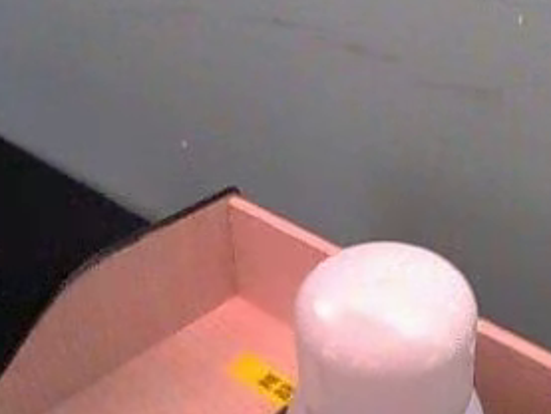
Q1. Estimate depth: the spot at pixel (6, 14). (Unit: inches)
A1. Approximately 25.1 inches.

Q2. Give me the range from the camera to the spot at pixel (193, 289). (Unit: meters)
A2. The camera is 0.354 meters from the spot at pixel (193, 289).

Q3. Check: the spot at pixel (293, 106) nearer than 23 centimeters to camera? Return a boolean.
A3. false

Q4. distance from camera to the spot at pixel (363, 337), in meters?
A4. Its depth is about 0.130 meters.

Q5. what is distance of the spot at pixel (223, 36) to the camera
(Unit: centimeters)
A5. It's 45.6 centimeters away.

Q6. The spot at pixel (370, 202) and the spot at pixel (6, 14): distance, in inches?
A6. They're about 14.6 inches apart.

